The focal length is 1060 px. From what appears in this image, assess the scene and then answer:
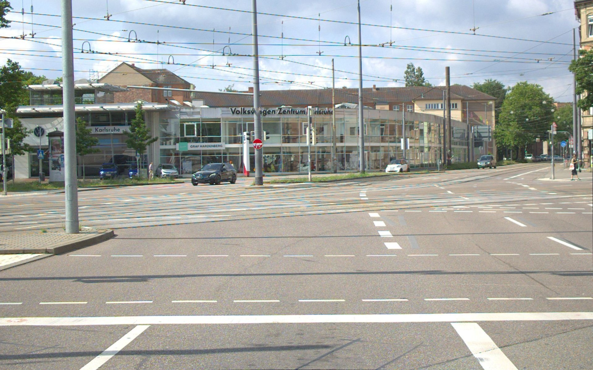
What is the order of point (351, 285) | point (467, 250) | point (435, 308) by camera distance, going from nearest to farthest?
1. point (435, 308)
2. point (351, 285)
3. point (467, 250)

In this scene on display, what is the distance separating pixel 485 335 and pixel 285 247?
32.7 feet

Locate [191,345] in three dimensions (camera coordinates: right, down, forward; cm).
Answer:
(-86, 137, 883)

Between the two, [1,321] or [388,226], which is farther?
[388,226]

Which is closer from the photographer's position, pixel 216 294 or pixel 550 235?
pixel 216 294

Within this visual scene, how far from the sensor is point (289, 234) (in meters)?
22.4

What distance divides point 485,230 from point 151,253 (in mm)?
8782

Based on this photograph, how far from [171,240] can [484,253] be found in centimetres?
618

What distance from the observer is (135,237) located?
839 inches

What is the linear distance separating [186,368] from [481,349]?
2546 mm

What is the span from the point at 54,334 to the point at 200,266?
20.3 ft

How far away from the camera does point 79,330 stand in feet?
31.7

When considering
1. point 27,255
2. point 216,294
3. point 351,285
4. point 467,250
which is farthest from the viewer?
point 467,250

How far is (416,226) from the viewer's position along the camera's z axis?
24.7 m

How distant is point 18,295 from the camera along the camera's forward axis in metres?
12.3

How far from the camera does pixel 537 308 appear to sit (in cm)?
1129

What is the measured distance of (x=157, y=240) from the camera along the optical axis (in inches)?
810

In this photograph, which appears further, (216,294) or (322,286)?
(322,286)

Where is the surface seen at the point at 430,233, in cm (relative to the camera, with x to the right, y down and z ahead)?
(294, 113, 2282)

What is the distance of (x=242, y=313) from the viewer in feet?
35.7

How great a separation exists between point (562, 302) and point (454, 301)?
1.23 m

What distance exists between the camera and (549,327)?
10005 mm

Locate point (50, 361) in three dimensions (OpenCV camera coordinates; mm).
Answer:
(-1896, 1392, 8209)
